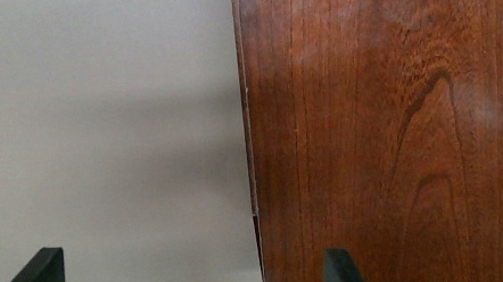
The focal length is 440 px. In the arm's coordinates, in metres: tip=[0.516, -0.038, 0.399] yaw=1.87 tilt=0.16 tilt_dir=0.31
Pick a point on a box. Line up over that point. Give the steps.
Box: pixel (400, 110)
Going straight down, the gripper lands at: (213, 62)
Gap right in the image ≈ 0.155 m
Gap up in the image ≈ -0.003 m
Image right, in the arm's axes = (cos(yaw), sin(yaw)) = (cos(1.87), sin(1.87)) = (-0.295, 0.956)
Image up, in the arm's axes = (-sin(yaw), cos(yaw)) = (-0.956, -0.295)
Move = gap right * image right + gap up * image up = 0.155 * (-0.295, 0.956) + (-0.003) * (-0.956, -0.295) = (-0.043, 0.149) m
Goal = tip + move = (0.516, -0.038) + (-0.043, 0.149) = (0.473, 0.111) m
Distance to move = sqrt((-0.043)^2 + 0.149^2) = 0.155 m
Lined up already (within 0.02 m)? 0.155 >= 0.02, so no
